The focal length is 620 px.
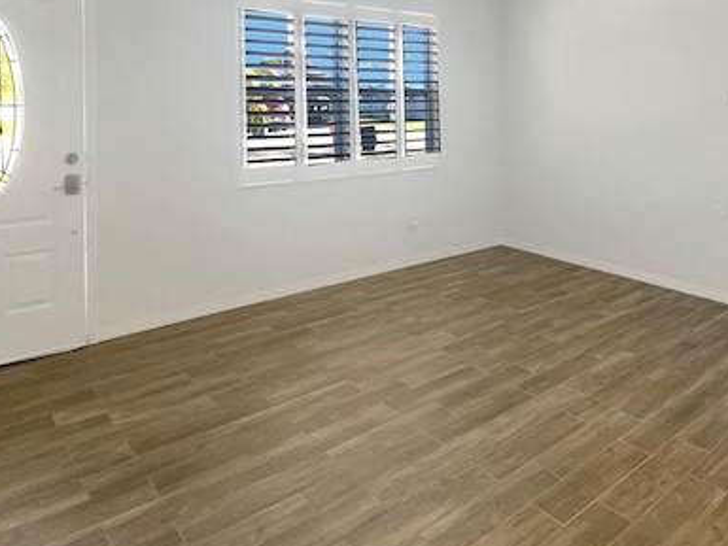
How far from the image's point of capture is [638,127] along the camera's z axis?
15.9 feet

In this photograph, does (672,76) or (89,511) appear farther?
(672,76)

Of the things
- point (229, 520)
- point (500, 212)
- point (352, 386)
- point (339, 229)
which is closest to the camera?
point (229, 520)

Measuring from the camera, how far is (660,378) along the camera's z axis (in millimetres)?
3292

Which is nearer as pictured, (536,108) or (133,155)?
(133,155)

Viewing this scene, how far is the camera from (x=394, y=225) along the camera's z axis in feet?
18.4

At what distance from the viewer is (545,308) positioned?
4.49 meters

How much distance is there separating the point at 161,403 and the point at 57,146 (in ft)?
5.66

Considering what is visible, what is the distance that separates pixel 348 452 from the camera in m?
2.80

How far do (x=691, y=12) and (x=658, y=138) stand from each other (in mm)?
969

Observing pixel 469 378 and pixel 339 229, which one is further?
pixel 339 229

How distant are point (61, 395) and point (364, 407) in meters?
1.61

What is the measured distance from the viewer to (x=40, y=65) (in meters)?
3.78

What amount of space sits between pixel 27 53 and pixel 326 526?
315 centimetres

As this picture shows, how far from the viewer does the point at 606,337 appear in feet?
12.8

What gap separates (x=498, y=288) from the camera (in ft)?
16.5

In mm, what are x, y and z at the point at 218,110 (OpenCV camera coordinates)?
(-1011, -1163, 4486)

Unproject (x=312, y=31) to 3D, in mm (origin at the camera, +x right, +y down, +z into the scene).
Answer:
(-384, -1906, 4842)

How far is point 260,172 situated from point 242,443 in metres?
2.38

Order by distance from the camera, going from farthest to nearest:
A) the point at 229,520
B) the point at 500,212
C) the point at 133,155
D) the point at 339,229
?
the point at 500,212
the point at 339,229
the point at 133,155
the point at 229,520

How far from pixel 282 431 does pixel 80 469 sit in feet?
2.74

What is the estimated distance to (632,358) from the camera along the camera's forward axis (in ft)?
11.7

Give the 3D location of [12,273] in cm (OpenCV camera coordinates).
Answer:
(-203, -1, 390)
